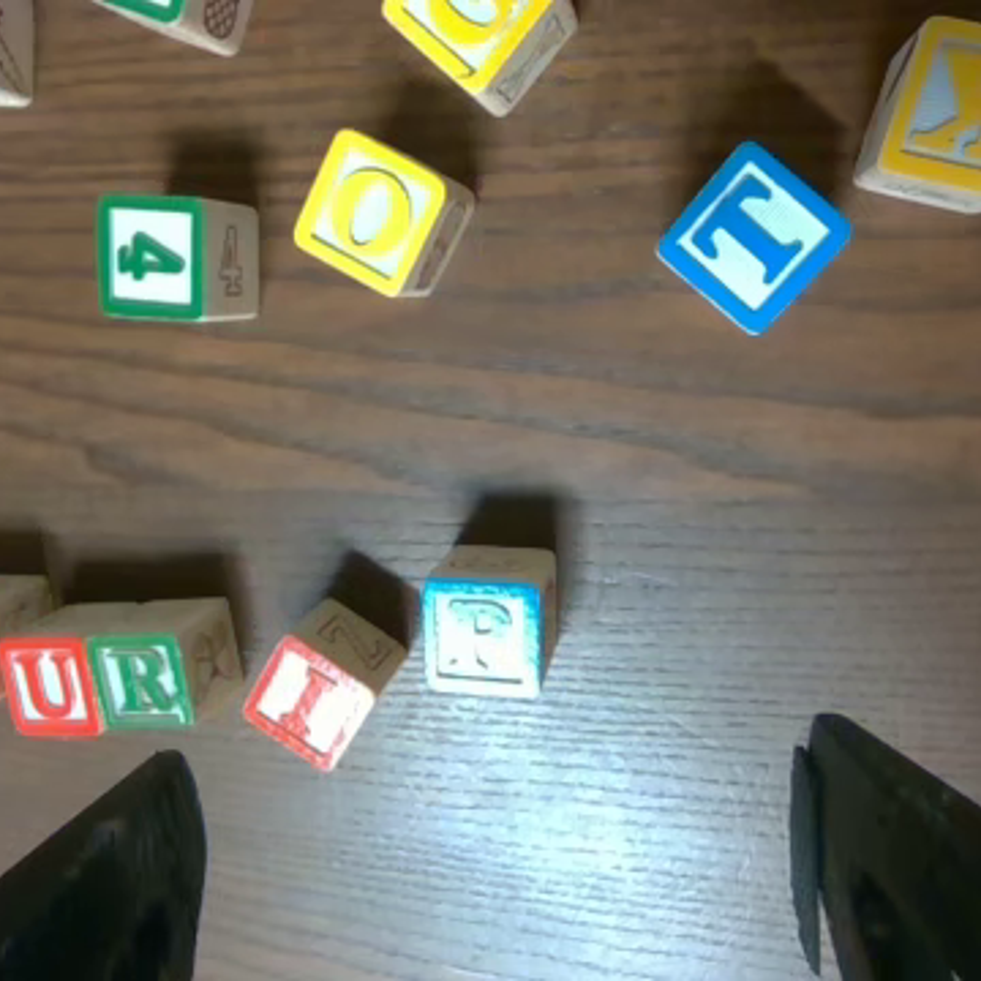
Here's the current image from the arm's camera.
right shift needed to reach the yellow cube at (385, 216)? Answer yes or no. Answer: no
Compute the distance along the gripper's forward axis from the finger tips to the yellow cube at (385, 216). (Unit: cm) Reply in plain English. Answer: 14.0 cm.
Which direction, up or down in its own view, must the hand go to point right at the yellow cube at (385, 216)? Reply in plain English. Answer: Go up to aim at the yellow cube at (385, 216).
